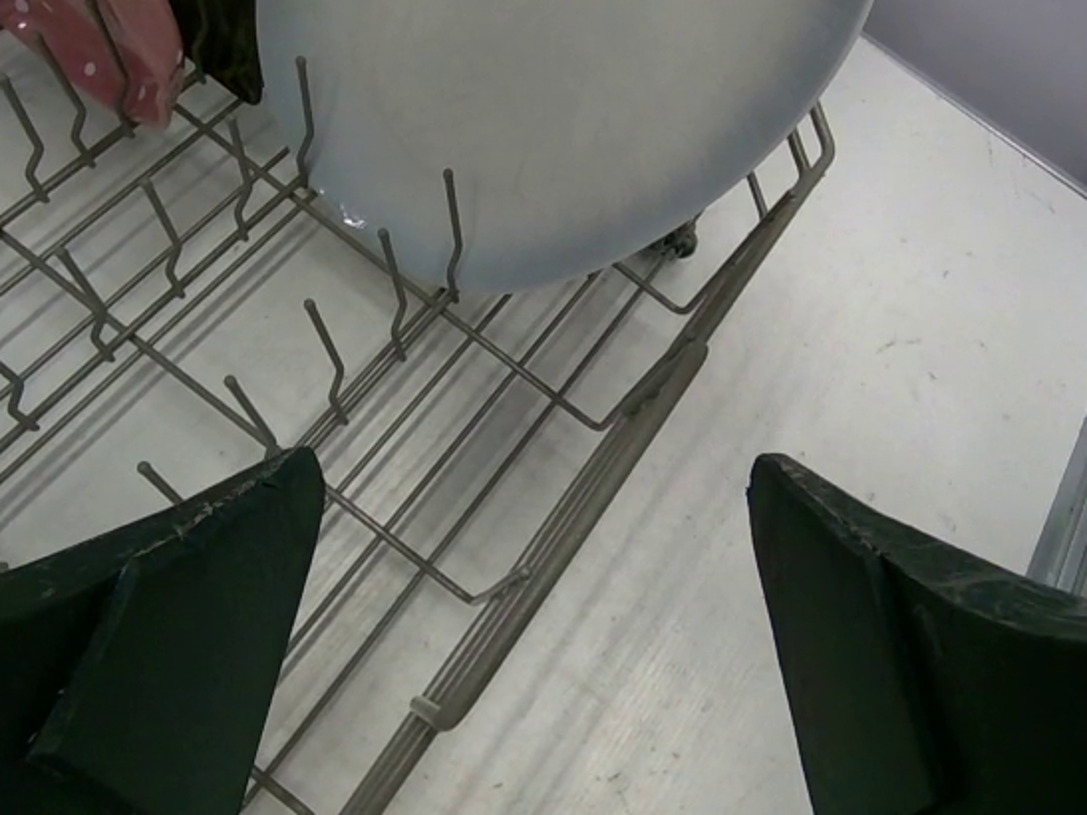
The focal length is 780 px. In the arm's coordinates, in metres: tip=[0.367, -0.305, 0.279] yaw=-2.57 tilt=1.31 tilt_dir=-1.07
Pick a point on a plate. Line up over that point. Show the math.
Plate: pixel (599, 56)
Where the gripper would land: (428, 624)
Gap right in the picture ≈ 0.037 m
Gap up in the picture ≈ 0.190 m
Picture right, in the arm's axes = (cos(yaw), sin(yaw)) = (cos(-2.57), sin(-2.57)) = (-0.841, -0.541)
Picture up, in the arm's axes = (-sin(yaw), cos(yaw)) = (0.541, -0.841)
Move = gap right * picture right + gap up * picture up = 0.037 * (-0.841, -0.541) + 0.190 * (0.541, -0.841) = (0.072, -0.180) m
New position = tip + move = (0.367, -0.305) + (0.072, -0.180) = (0.439, -0.485) m
Length of the move = sqrt(0.072^2 + (-0.180)^2) = 0.194 m
Lined up before moving (within 0.02 m)? 0.194 >= 0.02, so no
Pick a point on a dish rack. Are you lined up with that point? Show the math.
Dish rack: pixel (161, 319)
Where the gripper would land: (428, 624)
Gap right in the picture ≈ -0.150 m
Gap up in the picture ≈ 0.146 m
Picture right, in the arm's axes = (cos(yaw), sin(yaw)) = (cos(-2.57), sin(-2.57)) = (-0.841, -0.541)
Picture up, in the arm's axes = (-sin(yaw), cos(yaw)) = (0.541, -0.841)
Move = gap right * picture right + gap up * picture up = -0.150 * (-0.841, -0.541) + 0.146 * (0.541, -0.841) = (0.205, -0.042) m
New position = tip + move = (0.367, -0.305) + (0.205, -0.042) = (0.572, -0.347) m
Length of the move = sqrt(0.205^2 + (-0.042)^2) = 0.209 m
Lined up (within 0.02 m)? 0.209 >= 0.02, so no
